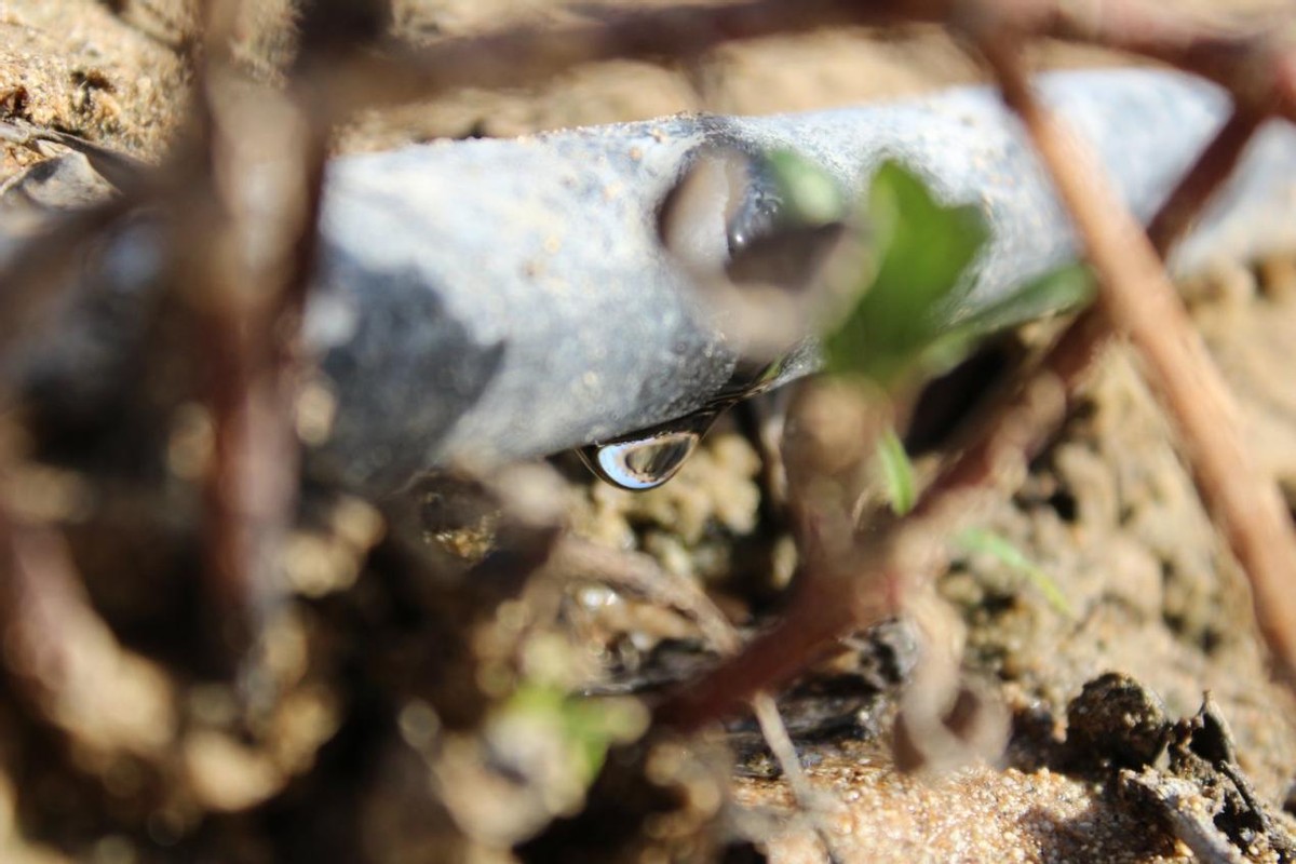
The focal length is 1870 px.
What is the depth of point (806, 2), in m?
0.087
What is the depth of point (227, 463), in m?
0.093
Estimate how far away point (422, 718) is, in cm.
10.4
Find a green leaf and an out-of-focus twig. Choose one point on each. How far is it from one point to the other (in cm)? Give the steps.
Green leaf: at (906, 279), depth ≈ 9.3 cm
Out-of-focus twig: at (954, 480), depth ≈ 9.9 cm
Gap in the image plane ≈ 1.1 cm
Depth gap = 9.9 − 9.3 = 0.6 cm
Distance = √(gap in the image plane² + depth gap²) = √(1.1² + 0.6²) = 1.3 cm
